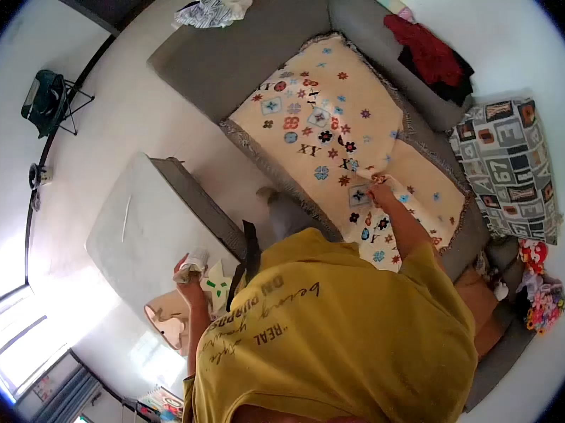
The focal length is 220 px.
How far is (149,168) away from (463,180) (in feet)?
4.88

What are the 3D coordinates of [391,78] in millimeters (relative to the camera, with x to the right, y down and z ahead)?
(506, -613, 774)

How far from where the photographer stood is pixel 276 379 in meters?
0.17

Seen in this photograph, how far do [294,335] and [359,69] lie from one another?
40.34 inches

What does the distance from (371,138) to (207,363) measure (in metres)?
0.86

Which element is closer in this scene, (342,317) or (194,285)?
(342,317)

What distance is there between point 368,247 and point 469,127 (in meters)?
0.76

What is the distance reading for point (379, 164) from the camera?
2.411 ft

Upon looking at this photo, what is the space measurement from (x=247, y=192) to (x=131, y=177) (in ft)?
2.17

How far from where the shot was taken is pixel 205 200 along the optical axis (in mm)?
1056

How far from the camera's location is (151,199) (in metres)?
0.81

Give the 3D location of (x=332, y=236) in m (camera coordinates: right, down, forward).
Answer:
(0.205, 0.104, 0.880)

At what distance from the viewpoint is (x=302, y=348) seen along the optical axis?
0.18m

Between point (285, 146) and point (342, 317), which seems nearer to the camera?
point (342, 317)

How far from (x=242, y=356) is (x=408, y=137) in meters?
0.95

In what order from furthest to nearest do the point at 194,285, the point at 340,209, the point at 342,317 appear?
1. the point at 340,209
2. the point at 194,285
3. the point at 342,317

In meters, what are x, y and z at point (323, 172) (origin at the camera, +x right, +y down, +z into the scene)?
(0.163, -0.153, 0.840)

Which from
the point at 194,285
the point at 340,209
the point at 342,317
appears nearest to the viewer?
the point at 342,317

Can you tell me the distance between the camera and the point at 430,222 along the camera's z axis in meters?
0.80

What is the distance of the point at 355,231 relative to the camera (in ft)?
2.77

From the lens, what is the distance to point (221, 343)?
9.21 inches

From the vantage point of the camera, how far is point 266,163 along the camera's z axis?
0.87m
